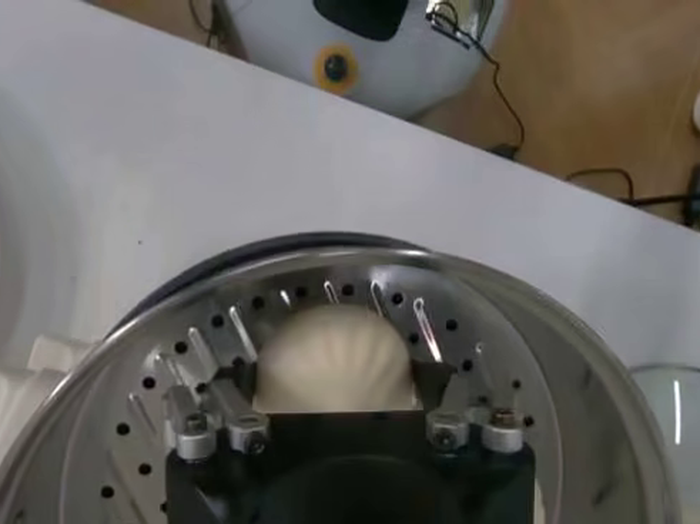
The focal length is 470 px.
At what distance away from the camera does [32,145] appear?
341 millimetres

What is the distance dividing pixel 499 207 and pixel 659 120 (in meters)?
1.056

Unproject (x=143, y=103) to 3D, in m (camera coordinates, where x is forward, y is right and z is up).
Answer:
(0.355, -0.160, 0.123)

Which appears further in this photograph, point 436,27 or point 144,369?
point 436,27

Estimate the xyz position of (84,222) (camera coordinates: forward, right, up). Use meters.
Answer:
(0.355, -0.207, 0.031)

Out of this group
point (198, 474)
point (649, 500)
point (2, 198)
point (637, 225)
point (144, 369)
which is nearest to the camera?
point (198, 474)

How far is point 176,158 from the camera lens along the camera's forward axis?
0.364 meters

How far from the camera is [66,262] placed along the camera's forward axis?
1.165 ft

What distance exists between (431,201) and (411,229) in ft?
0.098

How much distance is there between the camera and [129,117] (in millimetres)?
354

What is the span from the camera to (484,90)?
1107 millimetres

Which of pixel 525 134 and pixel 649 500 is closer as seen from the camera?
pixel 649 500

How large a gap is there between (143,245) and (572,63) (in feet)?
3.723

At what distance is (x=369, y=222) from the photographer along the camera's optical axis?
400mm

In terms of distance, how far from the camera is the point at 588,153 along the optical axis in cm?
117.7

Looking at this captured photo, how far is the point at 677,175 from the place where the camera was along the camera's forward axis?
1237 millimetres

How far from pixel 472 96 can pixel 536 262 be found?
78.0 centimetres

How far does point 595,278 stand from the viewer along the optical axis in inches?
17.58

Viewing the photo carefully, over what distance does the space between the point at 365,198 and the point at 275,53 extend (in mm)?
559

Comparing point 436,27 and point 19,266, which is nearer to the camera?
point 19,266

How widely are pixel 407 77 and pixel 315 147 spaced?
572 mm

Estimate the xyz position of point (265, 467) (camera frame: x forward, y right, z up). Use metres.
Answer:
(0.137, -0.025, -0.061)

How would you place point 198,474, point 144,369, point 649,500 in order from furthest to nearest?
1. point 144,369
2. point 649,500
3. point 198,474
